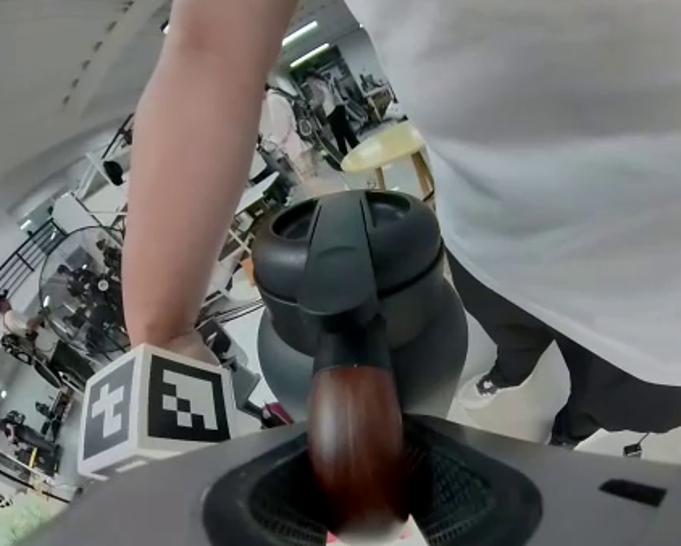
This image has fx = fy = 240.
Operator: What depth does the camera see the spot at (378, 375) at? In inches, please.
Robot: 2.7 in
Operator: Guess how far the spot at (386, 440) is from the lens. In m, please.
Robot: 0.062 m
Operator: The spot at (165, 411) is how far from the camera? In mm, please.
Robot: 108 mm
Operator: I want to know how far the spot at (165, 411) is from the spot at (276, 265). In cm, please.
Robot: 10.6 cm
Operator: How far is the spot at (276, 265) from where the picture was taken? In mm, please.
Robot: 103 mm
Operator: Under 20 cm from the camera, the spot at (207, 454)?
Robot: Yep
